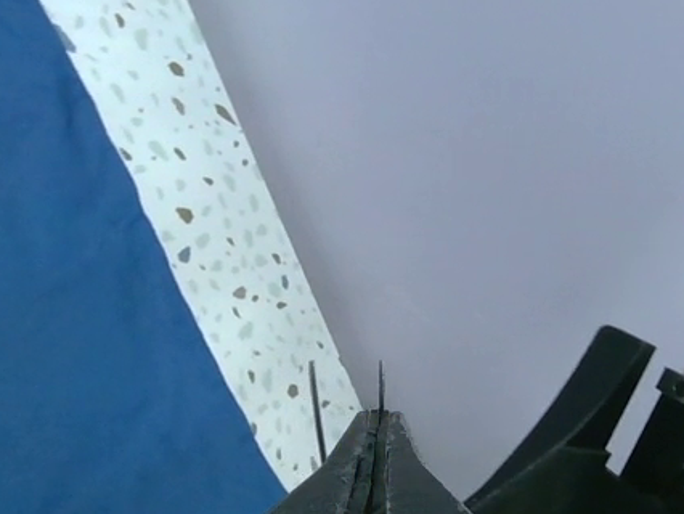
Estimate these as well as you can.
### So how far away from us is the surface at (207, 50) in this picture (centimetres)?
68.2

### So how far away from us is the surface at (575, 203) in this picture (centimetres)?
62.7

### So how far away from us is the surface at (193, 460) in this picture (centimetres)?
48.4

